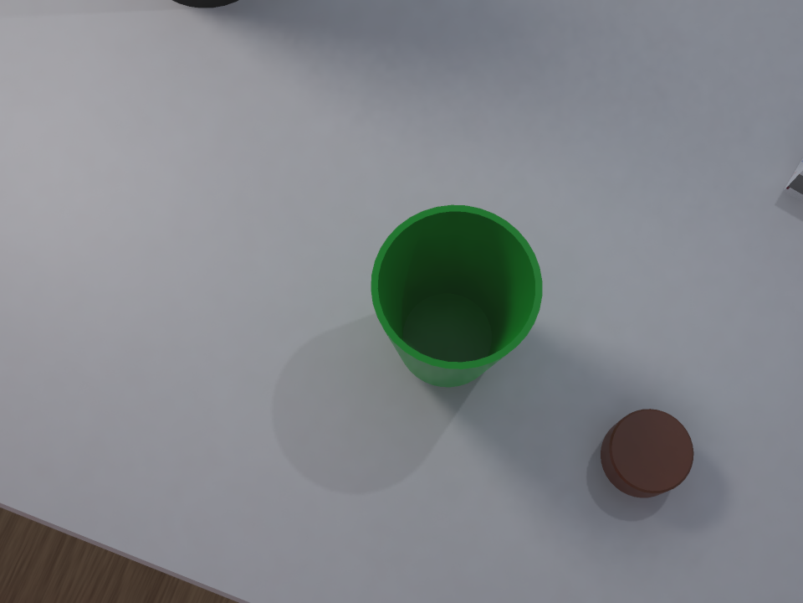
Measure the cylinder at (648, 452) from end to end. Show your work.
True size: about 4.3 cm
Edge pixels: (609, 479), (684, 428)
Size in pixels = sqrt((684 - 609)^2 + (479 - 428)^2) = 91 px
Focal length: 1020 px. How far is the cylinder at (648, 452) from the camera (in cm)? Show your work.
Distance from the camera = focal length * true size / size in pixels = 1020 * 4.3 / 91 = 48.2 cm
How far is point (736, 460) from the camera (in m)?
0.501
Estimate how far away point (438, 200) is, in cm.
53.9
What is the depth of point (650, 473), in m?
0.475
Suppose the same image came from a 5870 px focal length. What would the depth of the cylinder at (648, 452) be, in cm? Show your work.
Distance from the camera = focal length * true size / size in pixels = 5870 * 4.3 / 91 = 277.4 cm
